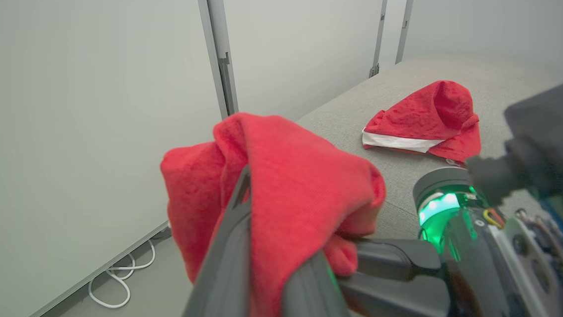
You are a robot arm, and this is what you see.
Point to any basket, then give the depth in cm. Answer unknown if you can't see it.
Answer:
unknown
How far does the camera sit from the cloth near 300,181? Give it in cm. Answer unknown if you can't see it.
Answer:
approx. 7.8 centimeters
